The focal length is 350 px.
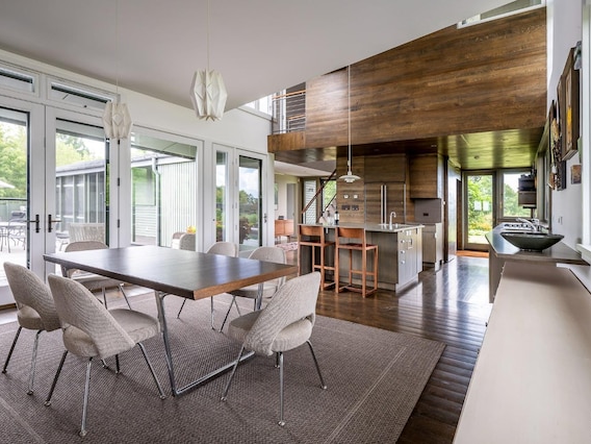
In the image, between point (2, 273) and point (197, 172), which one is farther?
point (197, 172)

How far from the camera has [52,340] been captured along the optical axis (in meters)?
3.13

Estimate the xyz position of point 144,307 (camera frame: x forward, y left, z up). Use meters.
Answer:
(4.21, 1.82, -1.03)

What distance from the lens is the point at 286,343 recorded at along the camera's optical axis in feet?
6.65

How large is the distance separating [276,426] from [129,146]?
15.8 ft

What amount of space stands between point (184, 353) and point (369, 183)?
18.9 ft

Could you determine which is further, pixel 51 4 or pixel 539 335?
pixel 51 4

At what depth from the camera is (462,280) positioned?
19.5ft

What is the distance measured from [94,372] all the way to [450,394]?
249 centimetres

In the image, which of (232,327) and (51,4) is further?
(51,4)

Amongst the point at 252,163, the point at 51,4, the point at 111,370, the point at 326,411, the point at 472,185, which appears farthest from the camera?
the point at 472,185

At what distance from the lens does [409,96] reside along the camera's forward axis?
5781mm

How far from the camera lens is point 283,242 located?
1268 centimetres

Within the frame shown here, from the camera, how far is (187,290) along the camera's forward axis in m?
1.93

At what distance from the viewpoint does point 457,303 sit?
175 inches

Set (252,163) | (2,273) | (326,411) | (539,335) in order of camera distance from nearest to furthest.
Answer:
(539,335), (326,411), (2,273), (252,163)

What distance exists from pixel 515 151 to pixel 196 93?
6.95m

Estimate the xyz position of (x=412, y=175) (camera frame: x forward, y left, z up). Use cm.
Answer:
(761, -256, 101)

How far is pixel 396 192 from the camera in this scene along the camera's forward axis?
7.39 meters

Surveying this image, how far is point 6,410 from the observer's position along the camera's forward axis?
6.80 feet

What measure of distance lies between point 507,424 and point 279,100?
8097 millimetres

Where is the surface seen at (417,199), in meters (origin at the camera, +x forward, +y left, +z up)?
(7.71, -2.71, 0.50)

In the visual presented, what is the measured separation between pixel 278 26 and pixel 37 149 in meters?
3.33
